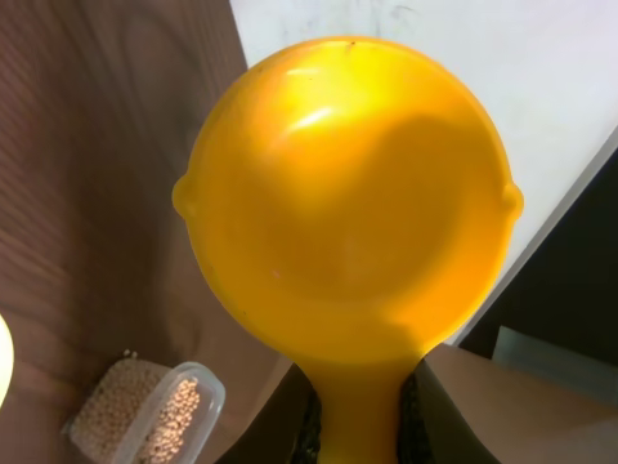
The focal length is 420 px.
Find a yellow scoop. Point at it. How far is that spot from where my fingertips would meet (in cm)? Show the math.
Where the fingertips would meet: pixel (360, 380), depth ≈ 9.5 cm
Yellow scoop: pixel (350, 193), depth ≈ 9.3 cm
Ahead = object depth - fingertip depth = 9.3 - 9.5 = -0.2 cm
Right of the fingertips ≈ -0.2 cm
Down from the fingertips ≈ -4.2 cm
Total distance = √(ahead² + right² + down²) = √((-0.2)² + (-0.2)² + (-4.2)²) = 4.2 cm
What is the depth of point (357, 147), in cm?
9.2
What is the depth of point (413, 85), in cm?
8.9
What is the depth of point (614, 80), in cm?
31.0
